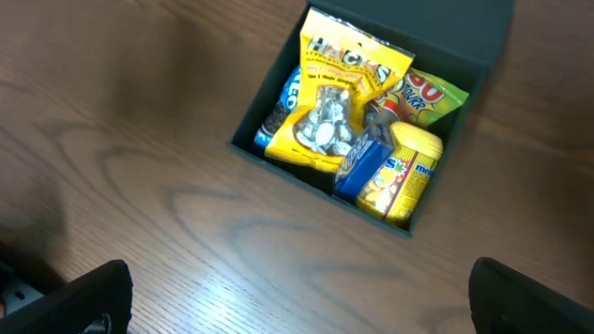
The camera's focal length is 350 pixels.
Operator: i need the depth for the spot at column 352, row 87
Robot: 34.9 centimeters
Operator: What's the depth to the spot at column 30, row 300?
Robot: 40.1 centimeters
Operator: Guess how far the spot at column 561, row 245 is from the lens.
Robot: 35.6 centimeters
